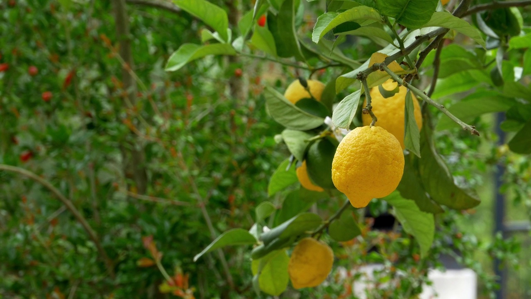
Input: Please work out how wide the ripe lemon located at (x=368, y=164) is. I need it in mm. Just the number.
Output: 66
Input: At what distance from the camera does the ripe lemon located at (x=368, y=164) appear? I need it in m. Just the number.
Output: 0.593
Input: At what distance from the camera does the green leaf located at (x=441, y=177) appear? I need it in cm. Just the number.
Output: 78.0
